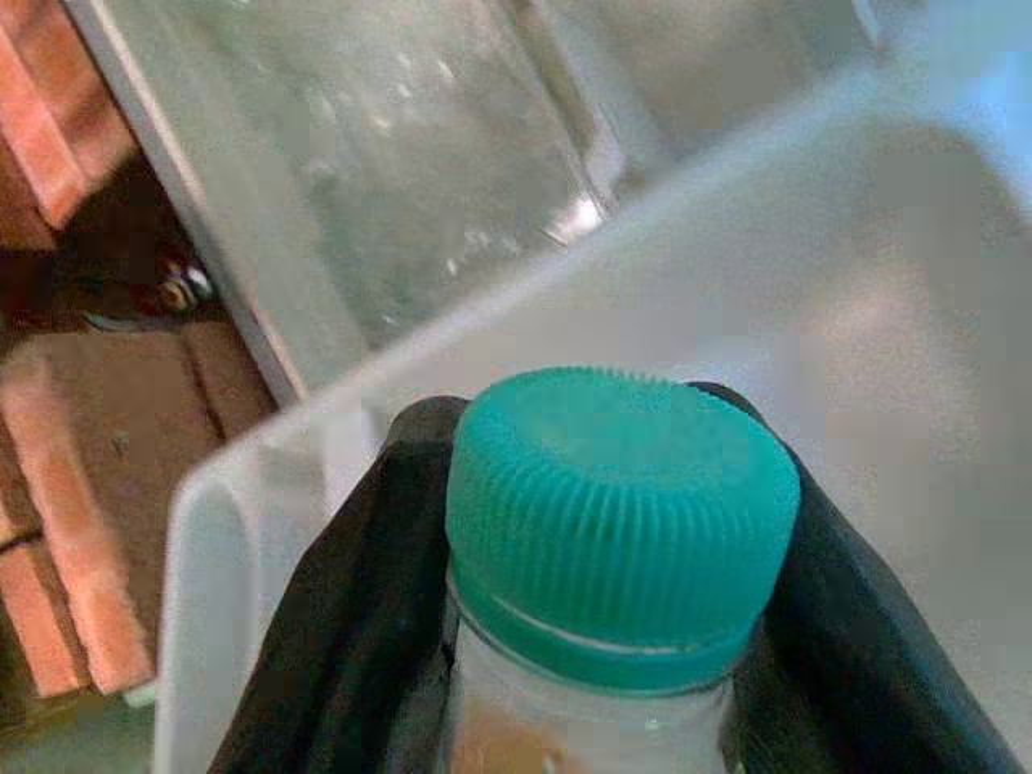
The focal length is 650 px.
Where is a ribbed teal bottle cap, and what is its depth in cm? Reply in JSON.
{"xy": [621, 507], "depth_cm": 5.4}
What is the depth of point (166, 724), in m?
0.229
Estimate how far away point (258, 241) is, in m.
0.462
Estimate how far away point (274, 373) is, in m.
0.450
